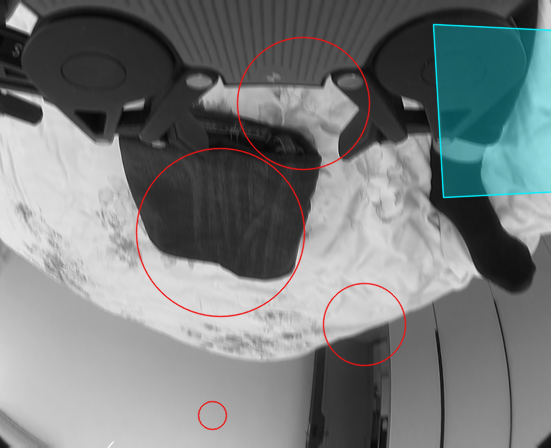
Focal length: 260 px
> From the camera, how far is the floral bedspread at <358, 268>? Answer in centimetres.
43.9 cm
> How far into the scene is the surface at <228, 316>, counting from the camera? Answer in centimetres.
70.3 cm
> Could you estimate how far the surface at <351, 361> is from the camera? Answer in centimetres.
218.8 cm
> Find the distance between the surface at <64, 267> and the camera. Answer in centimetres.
70.9 cm
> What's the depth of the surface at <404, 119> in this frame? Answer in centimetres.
8.4 cm
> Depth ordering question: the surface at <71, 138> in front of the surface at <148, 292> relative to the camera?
yes
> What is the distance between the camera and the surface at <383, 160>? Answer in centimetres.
27.9 cm
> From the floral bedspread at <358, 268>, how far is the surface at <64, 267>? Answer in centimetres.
98.2 cm
